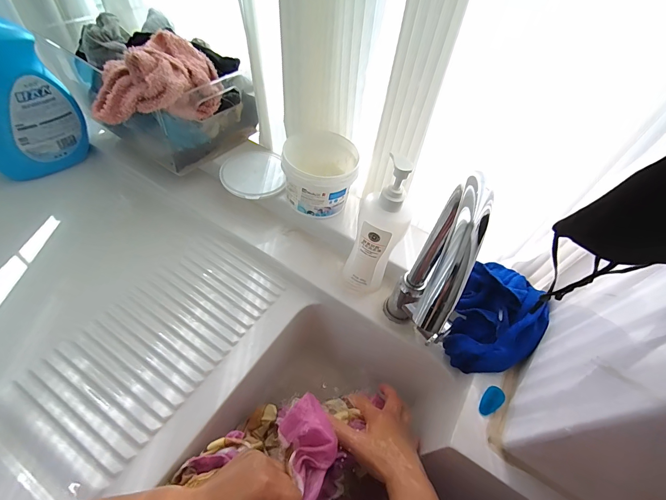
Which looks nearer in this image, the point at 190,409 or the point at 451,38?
the point at 451,38

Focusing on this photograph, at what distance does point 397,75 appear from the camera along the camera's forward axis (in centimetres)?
41.2

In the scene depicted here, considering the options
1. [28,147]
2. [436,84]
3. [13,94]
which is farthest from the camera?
[28,147]

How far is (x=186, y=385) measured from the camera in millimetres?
418

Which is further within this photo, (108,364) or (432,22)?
(108,364)

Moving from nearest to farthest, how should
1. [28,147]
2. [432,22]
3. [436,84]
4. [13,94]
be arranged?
[432,22] < [436,84] < [13,94] < [28,147]

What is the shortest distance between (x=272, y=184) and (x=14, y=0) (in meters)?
0.522

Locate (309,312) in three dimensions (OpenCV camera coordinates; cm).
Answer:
(-3.8, 10.0, 53.0)

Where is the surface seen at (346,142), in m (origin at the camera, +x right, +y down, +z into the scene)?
(0.023, -0.181, 0.556)

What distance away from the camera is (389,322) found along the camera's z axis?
510mm

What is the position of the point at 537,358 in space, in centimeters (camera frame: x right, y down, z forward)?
(25.6, 13.5, 41.3)

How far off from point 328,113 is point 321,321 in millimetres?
336

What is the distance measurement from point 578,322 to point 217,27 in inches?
37.07

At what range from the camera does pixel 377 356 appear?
53.8cm

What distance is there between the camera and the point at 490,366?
0.424 metres

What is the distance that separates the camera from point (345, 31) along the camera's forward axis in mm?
417

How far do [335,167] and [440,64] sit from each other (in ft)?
0.837

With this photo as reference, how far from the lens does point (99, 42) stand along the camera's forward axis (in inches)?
20.61

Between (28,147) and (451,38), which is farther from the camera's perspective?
(28,147)

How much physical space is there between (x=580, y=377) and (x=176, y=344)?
46.4 centimetres

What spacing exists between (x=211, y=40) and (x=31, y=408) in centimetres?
81.5

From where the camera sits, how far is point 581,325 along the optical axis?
36.0cm

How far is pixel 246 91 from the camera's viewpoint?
60.1 centimetres
